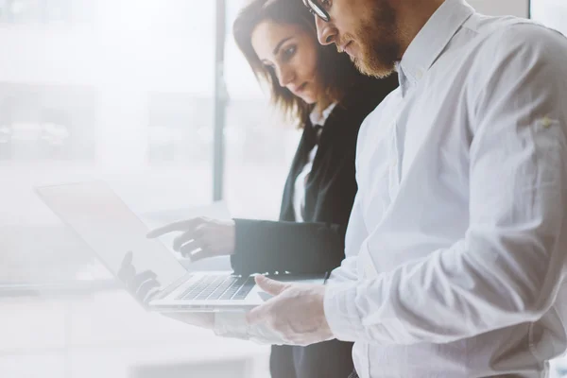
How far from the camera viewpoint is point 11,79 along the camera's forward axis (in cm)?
183

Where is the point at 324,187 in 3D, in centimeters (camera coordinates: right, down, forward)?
(11, 0, 126)

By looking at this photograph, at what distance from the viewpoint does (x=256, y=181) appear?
2.04 m

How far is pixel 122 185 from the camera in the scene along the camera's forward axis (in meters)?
1.88

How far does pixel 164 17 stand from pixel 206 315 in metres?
1.42

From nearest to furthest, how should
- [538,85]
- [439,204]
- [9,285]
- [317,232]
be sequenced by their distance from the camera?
[538,85]
[439,204]
[317,232]
[9,285]

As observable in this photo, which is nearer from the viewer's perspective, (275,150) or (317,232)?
(317,232)

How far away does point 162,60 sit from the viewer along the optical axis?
79.4 inches

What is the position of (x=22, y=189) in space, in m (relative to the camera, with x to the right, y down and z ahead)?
(-1.00, 0.00, 1.83)

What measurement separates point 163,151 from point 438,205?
5.10 feet

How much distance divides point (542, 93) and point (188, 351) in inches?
72.5

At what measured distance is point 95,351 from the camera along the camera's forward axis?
1.96m

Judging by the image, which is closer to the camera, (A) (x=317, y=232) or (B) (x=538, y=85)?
(B) (x=538, y=85)

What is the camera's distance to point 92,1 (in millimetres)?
1916

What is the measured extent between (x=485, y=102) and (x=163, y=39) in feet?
5.59

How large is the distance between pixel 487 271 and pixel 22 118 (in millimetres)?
1836

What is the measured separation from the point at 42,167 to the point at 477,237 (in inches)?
67.7

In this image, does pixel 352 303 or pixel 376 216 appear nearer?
pixel 352 303

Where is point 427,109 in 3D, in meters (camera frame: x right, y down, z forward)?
(0.20, -0.11, 0.67)

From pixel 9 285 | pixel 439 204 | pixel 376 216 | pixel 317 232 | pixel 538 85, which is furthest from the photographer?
pixel 9 285

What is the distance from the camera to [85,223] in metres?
1.05

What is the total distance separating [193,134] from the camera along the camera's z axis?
2.01 meters

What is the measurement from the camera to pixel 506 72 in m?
0.56
